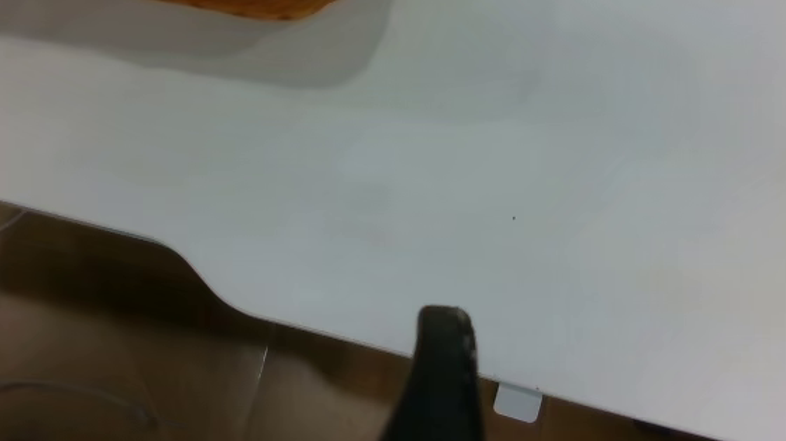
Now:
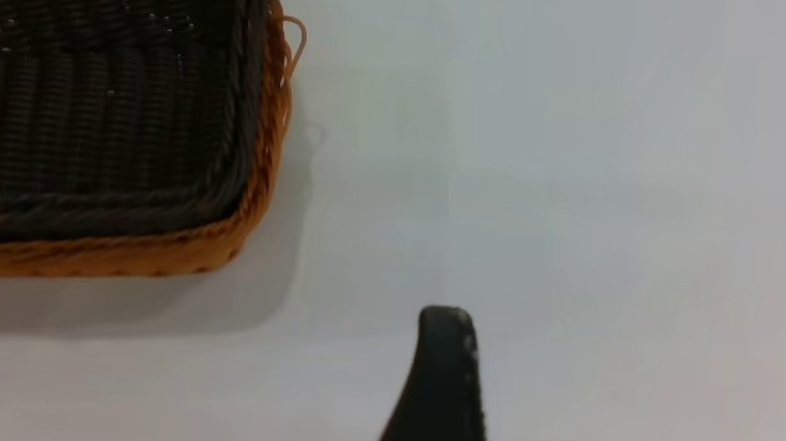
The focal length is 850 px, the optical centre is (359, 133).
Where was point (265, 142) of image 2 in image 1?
out of view
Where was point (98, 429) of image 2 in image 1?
[165, 161]
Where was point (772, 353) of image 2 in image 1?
out of view
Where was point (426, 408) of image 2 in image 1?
on the gripper
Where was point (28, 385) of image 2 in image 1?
[98, 106]
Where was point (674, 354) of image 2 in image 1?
[780, 191]
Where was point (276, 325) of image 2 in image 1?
[356, 89]
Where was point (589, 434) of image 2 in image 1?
[666, 255]
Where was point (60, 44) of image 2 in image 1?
out of view
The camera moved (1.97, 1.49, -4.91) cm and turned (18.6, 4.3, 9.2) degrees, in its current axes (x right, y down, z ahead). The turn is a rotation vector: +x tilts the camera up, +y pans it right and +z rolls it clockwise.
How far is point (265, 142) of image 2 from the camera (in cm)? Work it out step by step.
Same point in image 1: out of view, so can't triangulate
Depth: about 43.5 cm
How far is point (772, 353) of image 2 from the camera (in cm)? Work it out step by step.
Same point in image 1: out of view, so can't triangulate
Depth: about 46.5 cm
